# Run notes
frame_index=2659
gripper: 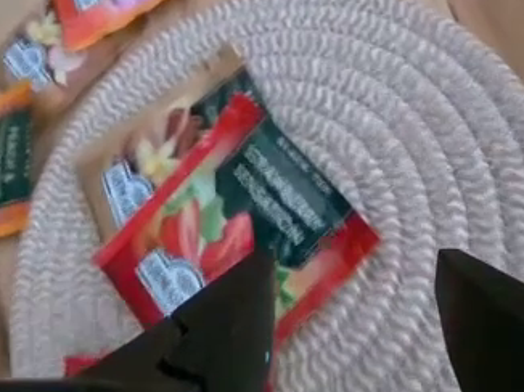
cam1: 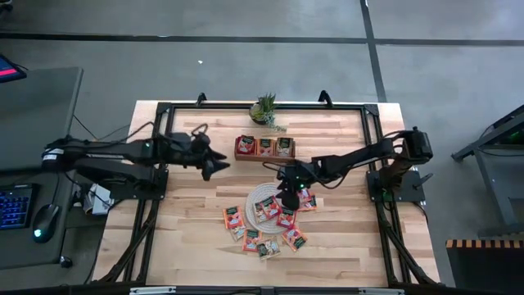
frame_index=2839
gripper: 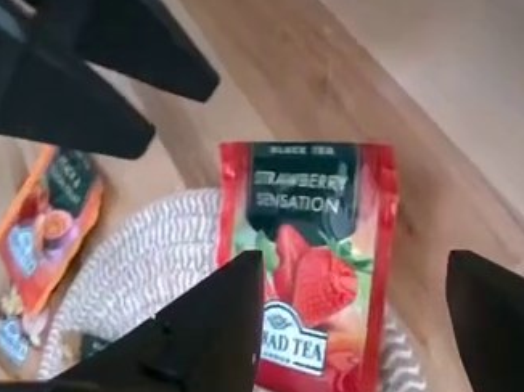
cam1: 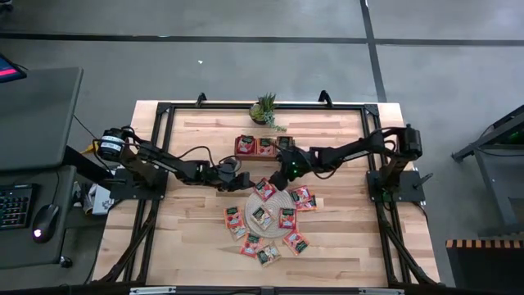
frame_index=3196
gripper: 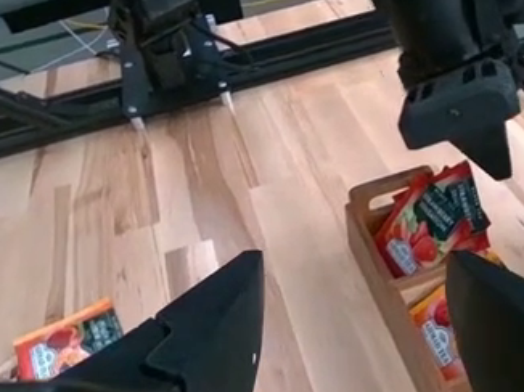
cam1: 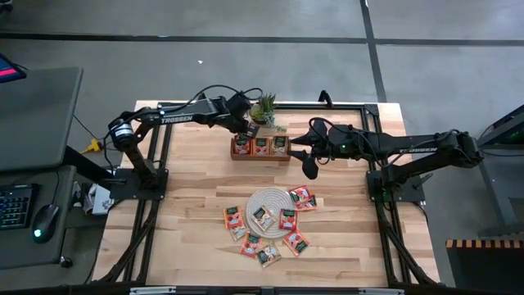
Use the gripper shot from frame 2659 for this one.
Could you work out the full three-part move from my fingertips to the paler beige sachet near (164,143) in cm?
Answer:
Head 6.3 cm left, 0.3 cm up and 7.8 cm forward.
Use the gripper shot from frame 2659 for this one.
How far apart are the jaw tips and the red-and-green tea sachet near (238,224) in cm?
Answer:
Estimated at 6.0 cm.
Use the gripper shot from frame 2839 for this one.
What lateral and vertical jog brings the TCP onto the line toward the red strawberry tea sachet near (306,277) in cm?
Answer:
Move the gripper 1.3 cm left and 2.2 cm down.
